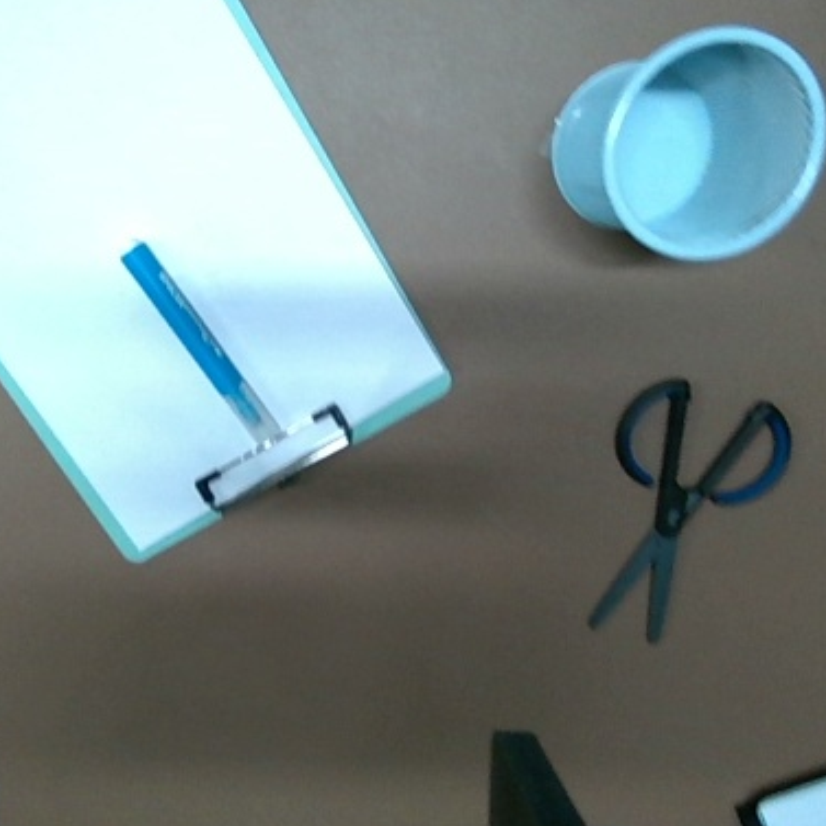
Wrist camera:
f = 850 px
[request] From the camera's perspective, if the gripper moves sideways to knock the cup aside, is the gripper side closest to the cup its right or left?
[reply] right
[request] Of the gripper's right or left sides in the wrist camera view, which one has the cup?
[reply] right
